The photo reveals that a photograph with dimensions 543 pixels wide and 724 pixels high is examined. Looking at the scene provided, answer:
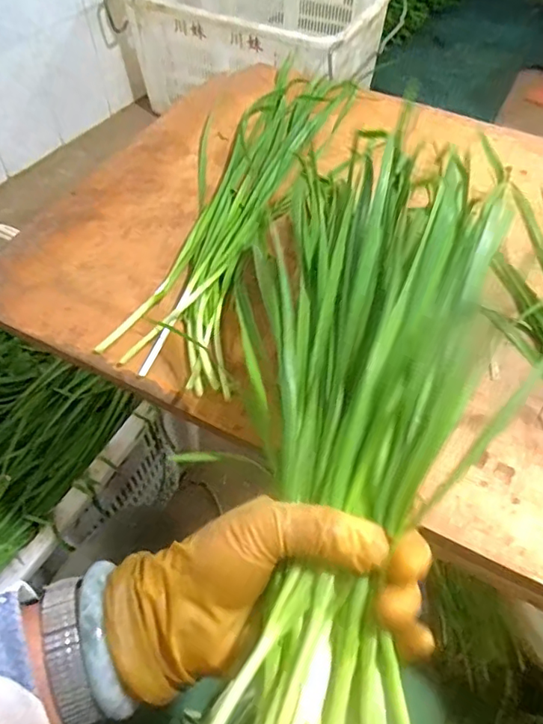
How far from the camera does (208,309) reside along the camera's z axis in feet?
1.361

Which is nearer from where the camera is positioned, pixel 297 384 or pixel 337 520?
pixel 337 520

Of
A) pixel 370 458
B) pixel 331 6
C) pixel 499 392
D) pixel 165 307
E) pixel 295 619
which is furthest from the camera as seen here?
pixel 331 6

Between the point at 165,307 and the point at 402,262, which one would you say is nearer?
the point at 402,262

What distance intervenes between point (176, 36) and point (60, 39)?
1.008 feet

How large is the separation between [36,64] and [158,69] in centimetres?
31.7

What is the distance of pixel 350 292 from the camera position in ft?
0.997

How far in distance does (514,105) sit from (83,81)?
137.7cm

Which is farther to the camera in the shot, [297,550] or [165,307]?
[165,307]

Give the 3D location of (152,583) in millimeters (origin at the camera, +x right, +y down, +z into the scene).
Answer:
(-55, 102, 251)

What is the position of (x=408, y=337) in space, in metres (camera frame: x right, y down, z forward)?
(0.073, -0.013, 0.286)

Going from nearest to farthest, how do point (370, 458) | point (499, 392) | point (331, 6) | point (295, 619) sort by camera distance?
point (295, 619) < point (370, 458) < point (499, 392) < point (331, 6)

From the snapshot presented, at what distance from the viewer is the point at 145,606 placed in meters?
0.245

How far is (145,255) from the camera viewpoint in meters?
0.463

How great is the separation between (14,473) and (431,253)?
19.85 inches

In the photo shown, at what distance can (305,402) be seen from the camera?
10.91 inches

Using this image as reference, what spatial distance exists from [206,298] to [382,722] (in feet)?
0.965

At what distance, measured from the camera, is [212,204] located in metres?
0.486

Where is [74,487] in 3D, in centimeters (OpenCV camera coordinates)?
(-21.7, 13.8, 59.6)

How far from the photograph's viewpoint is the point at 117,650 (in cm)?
23.7

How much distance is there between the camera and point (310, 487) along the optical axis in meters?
0.260

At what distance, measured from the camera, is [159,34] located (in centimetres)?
141.9

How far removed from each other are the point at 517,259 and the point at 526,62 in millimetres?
1855
